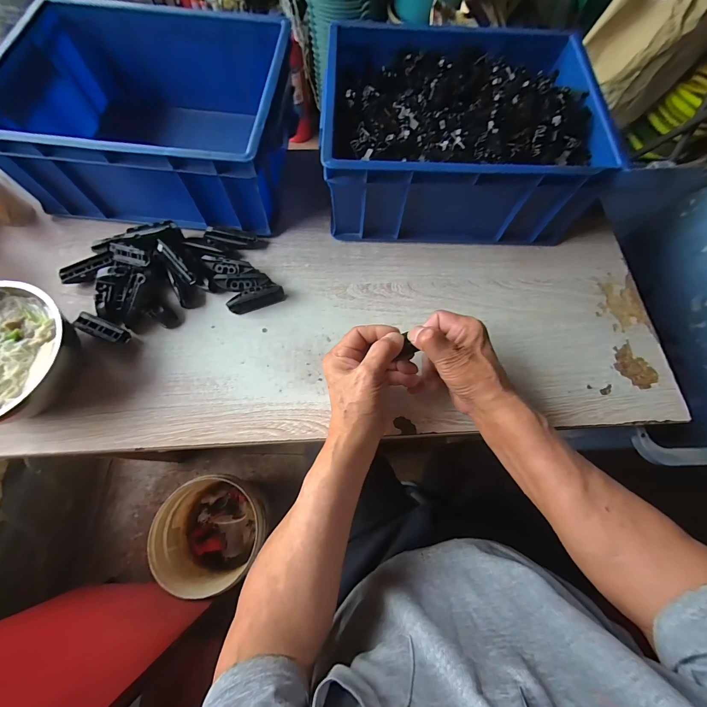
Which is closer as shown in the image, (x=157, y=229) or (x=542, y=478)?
(x=542, y=478)

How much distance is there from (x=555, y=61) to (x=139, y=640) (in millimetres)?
1457

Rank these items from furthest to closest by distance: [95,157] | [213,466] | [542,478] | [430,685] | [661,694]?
[213,466], [95,157], [542,478], [430,685], [661,694]

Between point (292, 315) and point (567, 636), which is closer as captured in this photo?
point (567, 636)

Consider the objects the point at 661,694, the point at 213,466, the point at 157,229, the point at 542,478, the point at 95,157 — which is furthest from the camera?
the point at 213,466

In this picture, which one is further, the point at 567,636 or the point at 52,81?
the point at 52,81

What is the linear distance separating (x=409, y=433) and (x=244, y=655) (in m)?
0.246

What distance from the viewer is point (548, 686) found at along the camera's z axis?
0.688 feet

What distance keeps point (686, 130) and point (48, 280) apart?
1873 millimetres

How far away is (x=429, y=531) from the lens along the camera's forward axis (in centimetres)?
42.3

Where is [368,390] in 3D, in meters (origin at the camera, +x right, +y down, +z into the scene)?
(0.014, 0.035, 0.295)

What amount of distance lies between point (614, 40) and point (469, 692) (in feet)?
5.769

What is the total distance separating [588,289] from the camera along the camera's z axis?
0.441 meters

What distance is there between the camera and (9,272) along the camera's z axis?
44.2cm

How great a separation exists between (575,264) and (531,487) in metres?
0.330

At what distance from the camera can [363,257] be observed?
1.486 feet

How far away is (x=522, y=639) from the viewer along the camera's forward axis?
0.251 meters

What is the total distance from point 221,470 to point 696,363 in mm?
1269

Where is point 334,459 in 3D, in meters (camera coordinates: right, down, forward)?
(-0.018, 0.099, 0.298)

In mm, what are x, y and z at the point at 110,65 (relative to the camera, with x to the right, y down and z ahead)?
(-375, -445, 492)

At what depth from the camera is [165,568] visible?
2.476 ft

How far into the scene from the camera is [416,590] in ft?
1.121

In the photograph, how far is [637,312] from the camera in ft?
1.405
